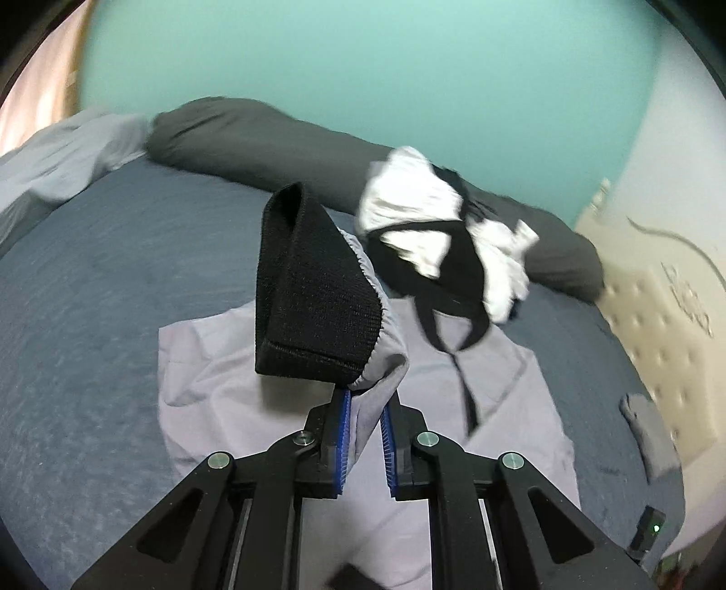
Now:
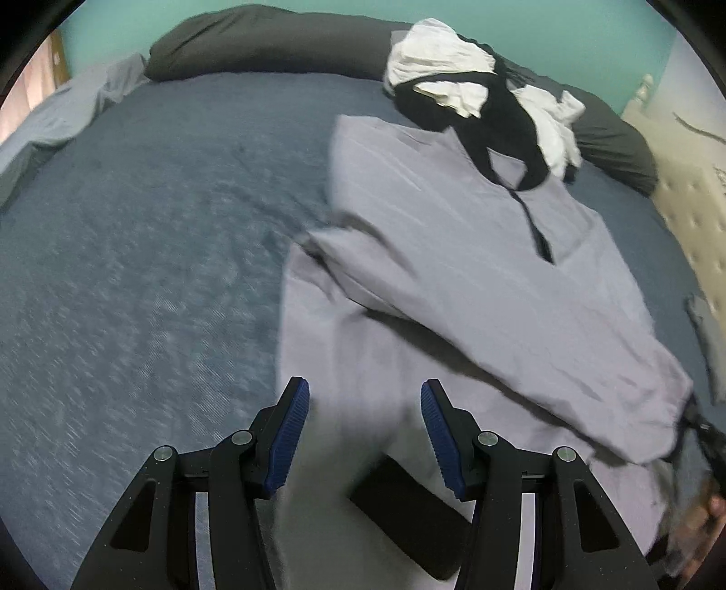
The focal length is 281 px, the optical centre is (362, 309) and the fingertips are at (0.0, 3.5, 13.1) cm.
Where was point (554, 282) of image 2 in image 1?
[475, 442]
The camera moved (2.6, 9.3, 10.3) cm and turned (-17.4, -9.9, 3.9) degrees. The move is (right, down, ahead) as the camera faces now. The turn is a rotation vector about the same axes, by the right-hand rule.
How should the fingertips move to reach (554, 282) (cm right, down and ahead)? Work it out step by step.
Match in image 1: (475, 442)
Lens distortion: too large to triangulate
Depth by eye: about 23.3 cm
Right of the camera: about 19.3 cm
Down from the camera: about -2.8 cm
Offset = (right, down, depth) - fingertips = (19.3, -2.8, 23.3) - (0.0, 3.5, 13.1) = (19.3, -6.3, 10.2) cm
Between the fingers? no
